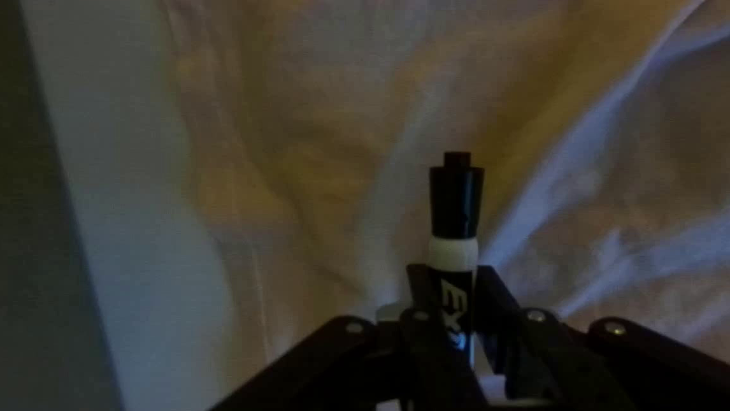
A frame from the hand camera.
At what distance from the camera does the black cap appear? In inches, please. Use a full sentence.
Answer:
The image puts the black cap at a depth of 5.7 in.
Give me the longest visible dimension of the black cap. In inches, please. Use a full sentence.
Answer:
The longest measurement of the black cap is around 1.1 in.
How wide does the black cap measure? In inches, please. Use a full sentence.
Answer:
In reality, the black cap is 0.6 in wide.
